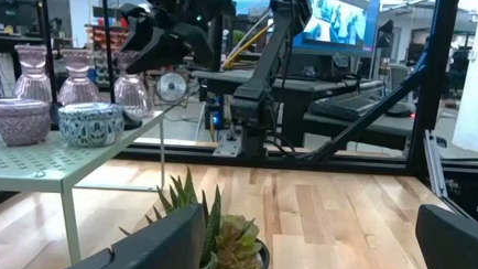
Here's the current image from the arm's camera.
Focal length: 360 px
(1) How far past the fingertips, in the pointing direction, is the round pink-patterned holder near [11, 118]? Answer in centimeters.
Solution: 27.1 centimetres
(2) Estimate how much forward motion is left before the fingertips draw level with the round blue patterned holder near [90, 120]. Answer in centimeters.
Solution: 28.4 centimetres
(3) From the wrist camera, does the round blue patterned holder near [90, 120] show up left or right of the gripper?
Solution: left
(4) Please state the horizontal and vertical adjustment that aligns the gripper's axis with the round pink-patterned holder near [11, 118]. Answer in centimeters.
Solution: 29.9 centimetres to the left, 3.6 centimetres down
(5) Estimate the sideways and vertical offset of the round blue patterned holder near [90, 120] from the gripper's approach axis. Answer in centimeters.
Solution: 22.1 centimetres to the left, 4.1 centimetres down
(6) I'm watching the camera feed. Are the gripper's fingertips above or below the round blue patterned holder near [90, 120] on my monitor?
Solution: below
